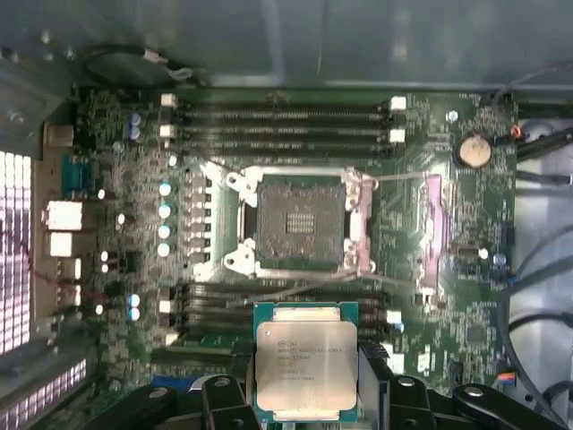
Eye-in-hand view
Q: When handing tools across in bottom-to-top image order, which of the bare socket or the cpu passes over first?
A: the cpu
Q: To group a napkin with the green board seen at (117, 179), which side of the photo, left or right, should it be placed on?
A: left
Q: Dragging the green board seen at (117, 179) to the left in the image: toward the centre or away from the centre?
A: away from the centre
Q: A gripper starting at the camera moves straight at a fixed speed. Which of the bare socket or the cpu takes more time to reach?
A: the bare socket
